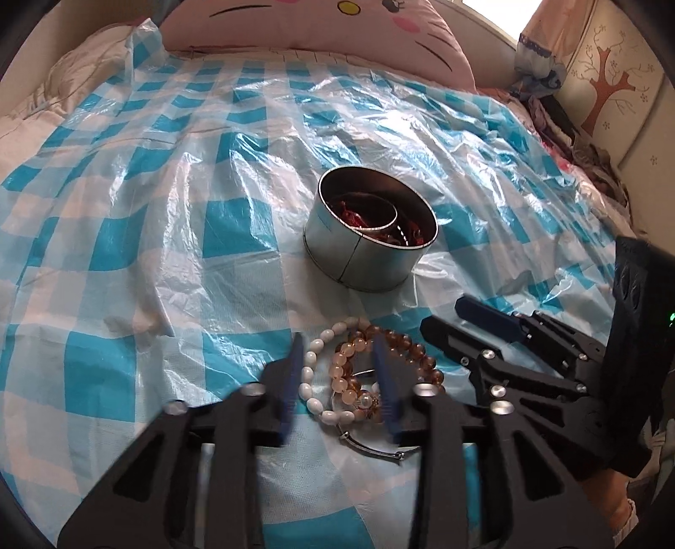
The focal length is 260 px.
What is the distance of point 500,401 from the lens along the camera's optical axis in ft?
0.21

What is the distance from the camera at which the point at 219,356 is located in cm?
12.6

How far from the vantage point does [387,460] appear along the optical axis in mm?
113

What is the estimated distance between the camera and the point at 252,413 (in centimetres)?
6.9

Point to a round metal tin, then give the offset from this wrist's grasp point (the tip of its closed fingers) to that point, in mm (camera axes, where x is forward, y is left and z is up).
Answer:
(371,241), offset (28, -23, 56)

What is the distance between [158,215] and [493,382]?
241 millimetres

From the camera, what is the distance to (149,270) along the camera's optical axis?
140mm

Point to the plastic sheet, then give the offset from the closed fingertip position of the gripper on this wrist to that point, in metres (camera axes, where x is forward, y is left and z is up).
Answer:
[169,211], offset (0.039, 0.130, 0.084)

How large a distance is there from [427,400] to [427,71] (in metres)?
0.95

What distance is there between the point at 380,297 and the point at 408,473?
12.6cm

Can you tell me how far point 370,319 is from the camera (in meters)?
0.18

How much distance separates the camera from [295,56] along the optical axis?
55.3cm

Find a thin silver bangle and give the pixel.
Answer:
(370,451)

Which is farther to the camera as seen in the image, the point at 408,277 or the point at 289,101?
the point at 289,101

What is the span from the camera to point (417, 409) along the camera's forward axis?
70 millimetres

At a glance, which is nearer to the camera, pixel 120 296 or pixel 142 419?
pixel 142 419

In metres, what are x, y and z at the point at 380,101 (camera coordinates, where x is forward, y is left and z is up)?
(0.433, -0.090, 0.347)

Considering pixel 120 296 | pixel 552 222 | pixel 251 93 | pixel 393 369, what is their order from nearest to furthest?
pixel 393 369 < pixel 120 296 < pixel 552 222 < pixel 251 93

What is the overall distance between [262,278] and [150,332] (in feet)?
0.27

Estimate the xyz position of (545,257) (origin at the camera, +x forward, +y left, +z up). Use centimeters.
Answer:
(27.0, -28.7, 2.4)
